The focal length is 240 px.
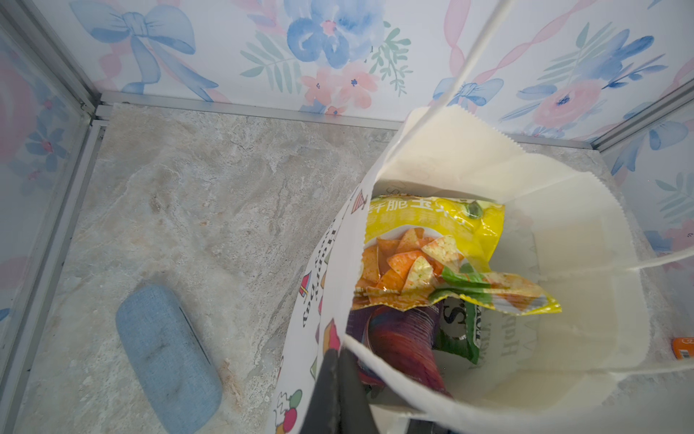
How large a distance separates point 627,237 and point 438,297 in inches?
5.29

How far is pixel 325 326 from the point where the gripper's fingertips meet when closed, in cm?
1.3

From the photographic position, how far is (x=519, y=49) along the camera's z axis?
43.1cm

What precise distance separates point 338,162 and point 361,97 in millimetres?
145

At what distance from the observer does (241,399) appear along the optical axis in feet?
0.951

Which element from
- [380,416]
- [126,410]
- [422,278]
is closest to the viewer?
[380,416]

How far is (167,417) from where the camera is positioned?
0.248m

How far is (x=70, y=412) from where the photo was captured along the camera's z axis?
10.06 inches

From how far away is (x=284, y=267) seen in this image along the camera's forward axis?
35.5cm

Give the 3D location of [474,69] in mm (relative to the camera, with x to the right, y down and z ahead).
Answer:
(248, -267, 456)

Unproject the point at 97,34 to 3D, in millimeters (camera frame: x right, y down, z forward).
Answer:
(-347, -248, 344)

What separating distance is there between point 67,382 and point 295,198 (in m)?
0.327

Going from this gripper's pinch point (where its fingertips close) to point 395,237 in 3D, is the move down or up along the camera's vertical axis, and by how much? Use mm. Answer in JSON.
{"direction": "up", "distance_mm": 39}

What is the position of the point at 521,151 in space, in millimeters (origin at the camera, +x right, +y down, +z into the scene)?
(124, -45, 168)

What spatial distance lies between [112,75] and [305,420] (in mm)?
566

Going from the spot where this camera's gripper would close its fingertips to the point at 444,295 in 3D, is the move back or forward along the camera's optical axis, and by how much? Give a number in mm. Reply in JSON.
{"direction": "forward", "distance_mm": 66}

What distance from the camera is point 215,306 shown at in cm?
31.8

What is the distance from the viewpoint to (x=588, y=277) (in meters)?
0.178

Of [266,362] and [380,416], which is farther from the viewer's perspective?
[266,362]

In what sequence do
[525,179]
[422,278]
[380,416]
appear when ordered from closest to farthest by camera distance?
[380,416], [422,278], [525,179]

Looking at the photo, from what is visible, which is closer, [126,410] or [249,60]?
[126,410]

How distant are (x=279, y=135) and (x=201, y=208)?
0.175 m

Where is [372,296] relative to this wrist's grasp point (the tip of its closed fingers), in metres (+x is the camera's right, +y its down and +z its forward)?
(0.020, -0.004, 0.067)

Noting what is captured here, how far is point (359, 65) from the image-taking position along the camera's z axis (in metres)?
0.426

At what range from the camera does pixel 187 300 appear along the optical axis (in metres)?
0.314

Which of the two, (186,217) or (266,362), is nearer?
(266,362)

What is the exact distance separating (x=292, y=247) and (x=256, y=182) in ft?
0.384
